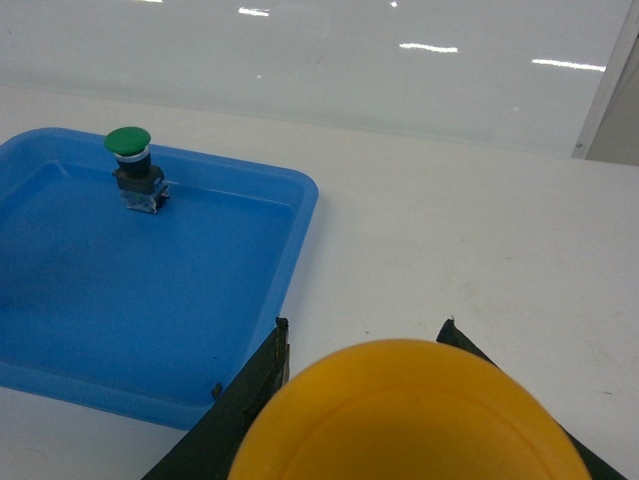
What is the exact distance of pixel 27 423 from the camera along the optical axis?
252 millimetres

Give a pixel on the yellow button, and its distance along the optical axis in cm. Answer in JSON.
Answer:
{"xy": [411, 421], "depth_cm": 6.3}

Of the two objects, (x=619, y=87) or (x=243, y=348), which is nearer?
(x=243, y=348)

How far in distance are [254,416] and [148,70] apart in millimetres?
592

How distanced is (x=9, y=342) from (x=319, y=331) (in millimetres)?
225

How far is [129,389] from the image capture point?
10.59 inches

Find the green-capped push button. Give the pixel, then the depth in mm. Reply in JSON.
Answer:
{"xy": [133, 165], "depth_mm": 349}

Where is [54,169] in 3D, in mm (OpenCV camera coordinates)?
(-292, -87, 424)

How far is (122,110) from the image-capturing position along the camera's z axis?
52.8cm

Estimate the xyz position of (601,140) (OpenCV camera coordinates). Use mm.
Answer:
(371, -149, 540)

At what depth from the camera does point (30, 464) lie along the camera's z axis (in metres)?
0.24

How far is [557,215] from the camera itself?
44.4 centimetres

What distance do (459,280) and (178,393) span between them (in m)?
0.25

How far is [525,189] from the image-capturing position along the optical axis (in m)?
0.47

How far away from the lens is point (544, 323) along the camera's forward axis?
1.117ft

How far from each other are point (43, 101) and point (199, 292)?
1.353ft

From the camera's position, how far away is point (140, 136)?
0.34m

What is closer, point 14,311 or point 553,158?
point 14,311

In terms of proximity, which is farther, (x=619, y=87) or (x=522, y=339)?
(x=619, y=87)
